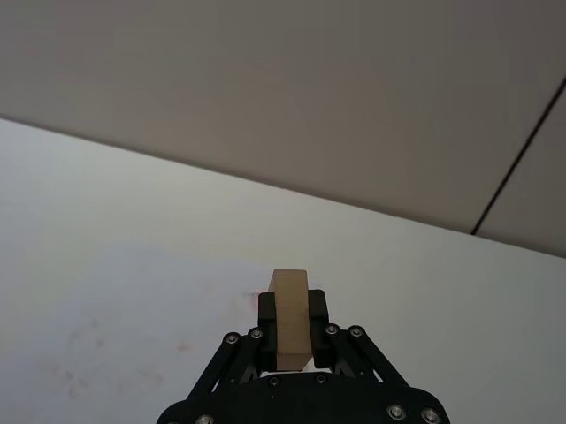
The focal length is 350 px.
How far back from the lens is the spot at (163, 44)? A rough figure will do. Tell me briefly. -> Maybe 16 inches.
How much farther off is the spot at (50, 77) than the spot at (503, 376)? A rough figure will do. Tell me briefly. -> Close to 7 inches.
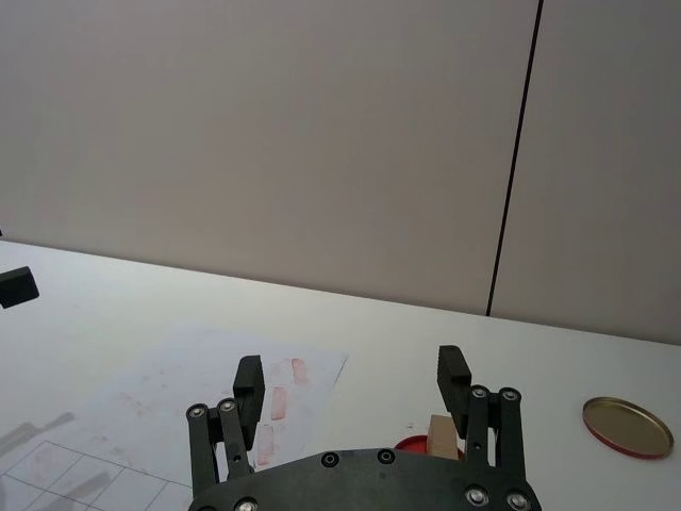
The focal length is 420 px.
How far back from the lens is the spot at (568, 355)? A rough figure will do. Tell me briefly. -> Maybe 19 inches.
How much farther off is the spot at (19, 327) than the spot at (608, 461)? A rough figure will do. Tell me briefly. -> Close to 6 inches.
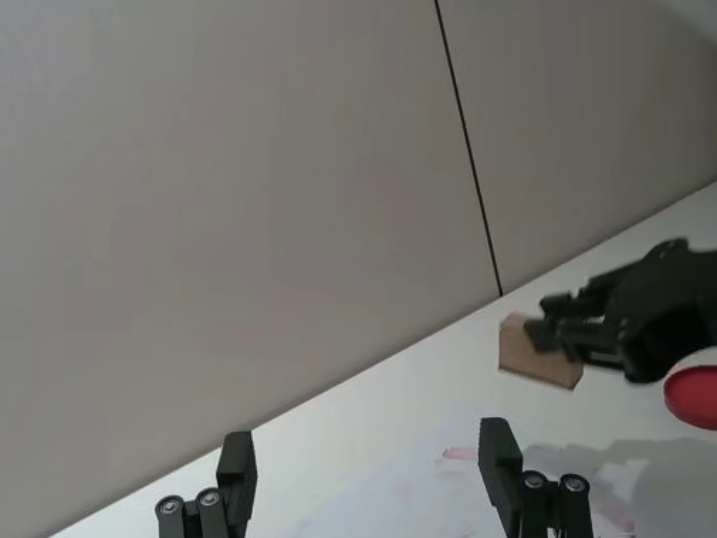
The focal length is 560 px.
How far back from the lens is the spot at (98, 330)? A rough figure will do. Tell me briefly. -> Maybe 18 inches.
